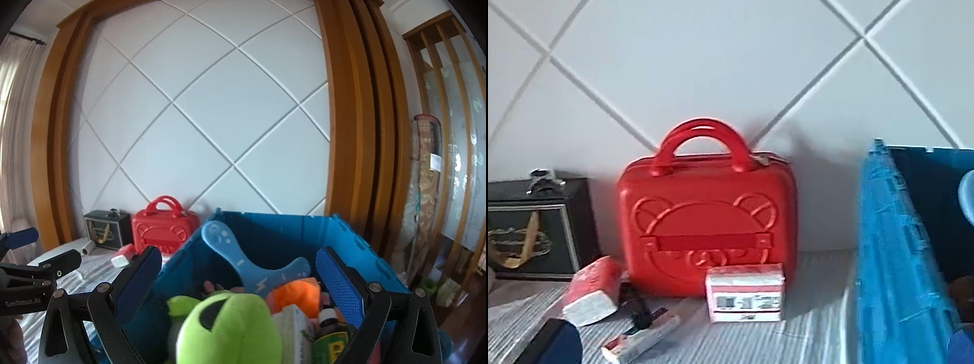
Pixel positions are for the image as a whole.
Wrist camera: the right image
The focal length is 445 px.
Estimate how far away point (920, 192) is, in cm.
56.8
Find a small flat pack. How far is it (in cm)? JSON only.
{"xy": [639, 340], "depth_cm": 59.9}
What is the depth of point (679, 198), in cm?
64.4
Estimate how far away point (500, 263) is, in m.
0.74
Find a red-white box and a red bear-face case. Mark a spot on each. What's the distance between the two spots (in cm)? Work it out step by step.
Red-white box: at (746, 294), depth ≈ 64.2 cm
Red bear-face case: at (707, 214), depth ≈ 65.2 cm
Gap in the image plane ≈ 13.2 cm
Depth gap = 65.2 - 64.2 = 1.0 cm
Total distance = sqrt(gap in the image plane^2 + depth gap^2) = sqrt(13.2^2 + 1.0^2) = 13.2 cm
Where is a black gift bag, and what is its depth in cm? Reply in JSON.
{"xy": [522, 231], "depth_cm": 72.2}
